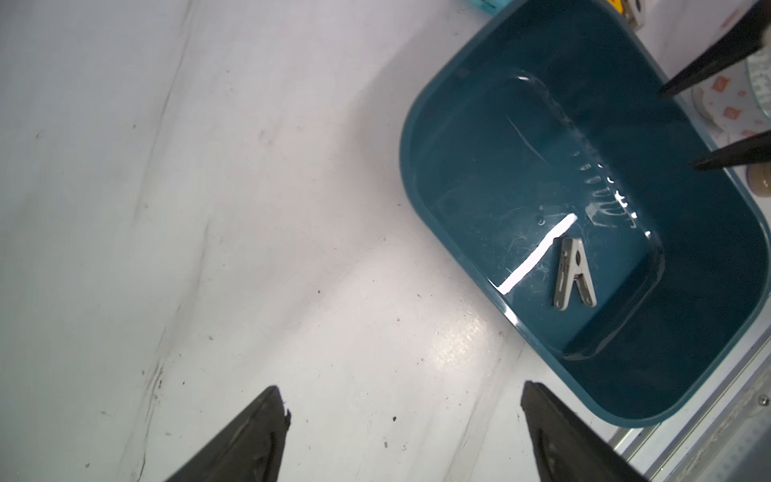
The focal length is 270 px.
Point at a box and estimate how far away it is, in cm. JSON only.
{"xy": [480, 167], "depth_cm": 21.1}
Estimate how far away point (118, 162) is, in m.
0.182
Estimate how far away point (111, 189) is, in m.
0.182
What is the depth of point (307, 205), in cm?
19.9
